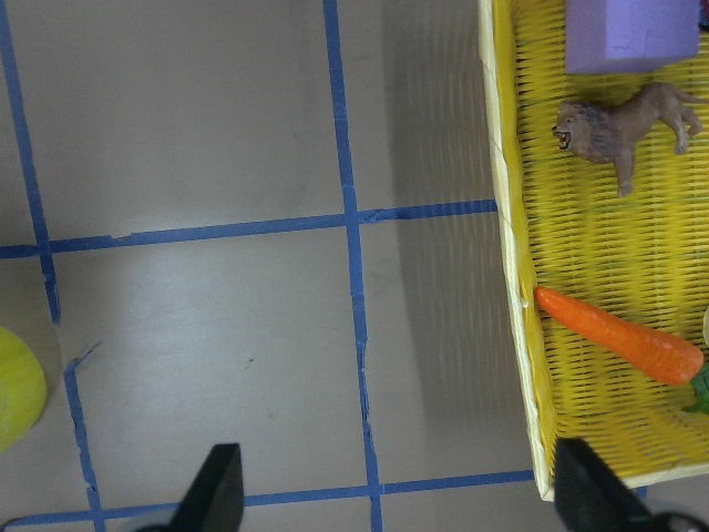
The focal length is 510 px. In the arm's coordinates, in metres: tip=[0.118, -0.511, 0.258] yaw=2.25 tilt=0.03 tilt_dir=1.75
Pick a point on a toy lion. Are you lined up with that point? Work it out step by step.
Toy lion: at (599, 133)
Spot straight below the gripper: (366, 302)
Offset right in the image ≈ 0.164 m
Offset up in the image ≈ 0.123 m
Image right, in the arm's axes = (cos(yaw), sin(yaw)) = (cos(2.25), sin(2.25)) = (-0.628, 0.778)
Image up, in the arm's axes = (-sin(yaw), cos(yaw)) = (-0.778, -0.628)
Move = offset right * image right + offset up * image up = 0.164 * (-0.628, 0.778) + 0.123 * (-0.778, -0.628) = (-0.199, 0.050) m
Goal = tip + move = (0.118, -0.511) + (-0.199, 0.050) = (-0.081, -0.461) m
Length of the move = sqrt((-0.199)^2 + 0.050^2) = 0.205 m
Lined up (within 0.02 m)? 0.205 >= 0.02, so no
